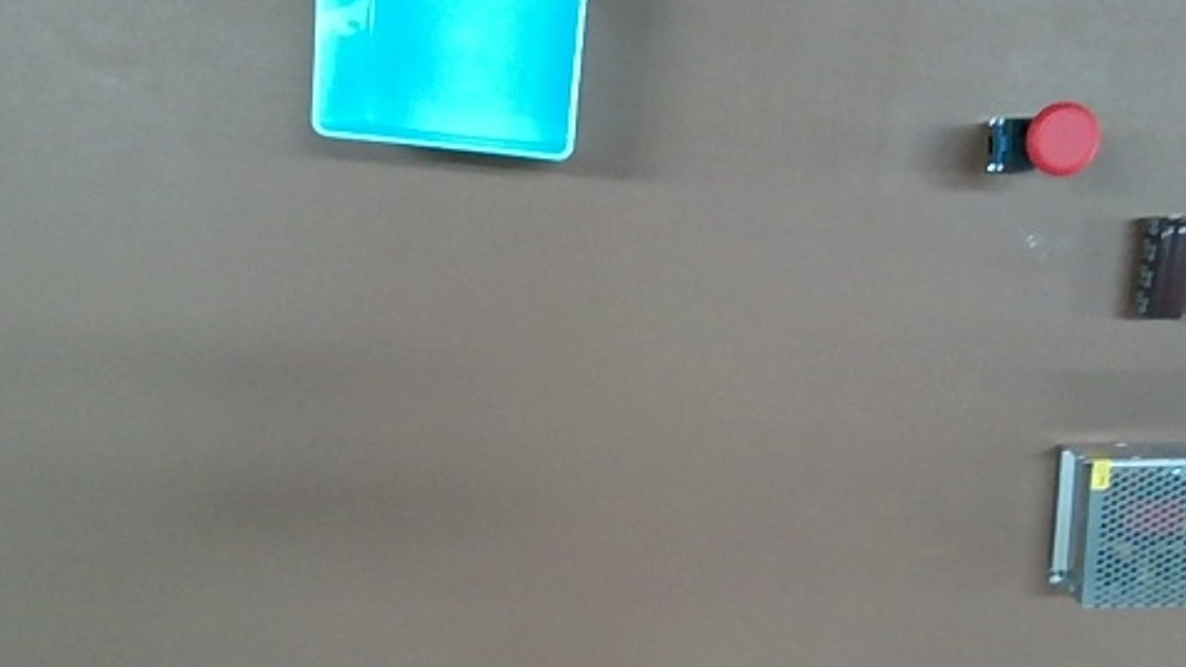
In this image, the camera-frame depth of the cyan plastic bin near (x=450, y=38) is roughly 57.7 centimeters.
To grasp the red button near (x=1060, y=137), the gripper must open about 4.0 centimeters.
